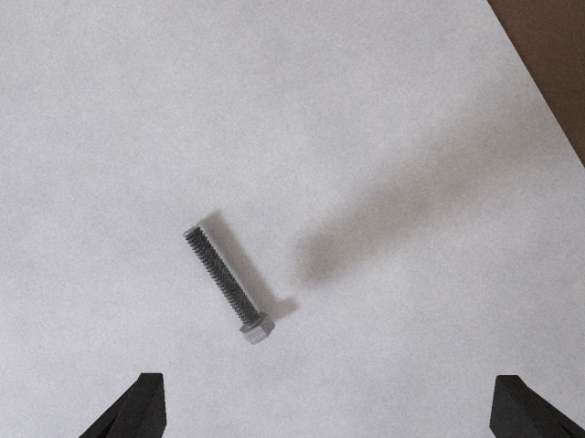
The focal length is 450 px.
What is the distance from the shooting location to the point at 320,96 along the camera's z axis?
12.9 cm

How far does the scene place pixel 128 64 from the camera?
0.414 ft

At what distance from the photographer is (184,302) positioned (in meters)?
0.145

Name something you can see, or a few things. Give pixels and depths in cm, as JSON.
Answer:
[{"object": "bolt", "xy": [230, 287], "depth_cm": 13.6}]

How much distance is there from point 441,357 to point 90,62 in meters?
0.142

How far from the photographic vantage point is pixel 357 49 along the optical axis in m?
0.126

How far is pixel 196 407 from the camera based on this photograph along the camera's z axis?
6.08 inches

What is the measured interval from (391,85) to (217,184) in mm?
58

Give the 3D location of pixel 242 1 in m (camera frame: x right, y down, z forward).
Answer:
(-0.014, -0.060, 0.123)

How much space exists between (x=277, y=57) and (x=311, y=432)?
0.409 feet

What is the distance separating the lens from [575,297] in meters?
0.146

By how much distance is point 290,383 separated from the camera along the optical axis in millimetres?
152

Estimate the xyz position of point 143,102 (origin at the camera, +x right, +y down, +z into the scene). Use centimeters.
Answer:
(-4.3, -3.4, 12.9)

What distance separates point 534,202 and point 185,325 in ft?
0.379

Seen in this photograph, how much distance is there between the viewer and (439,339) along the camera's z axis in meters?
0.149
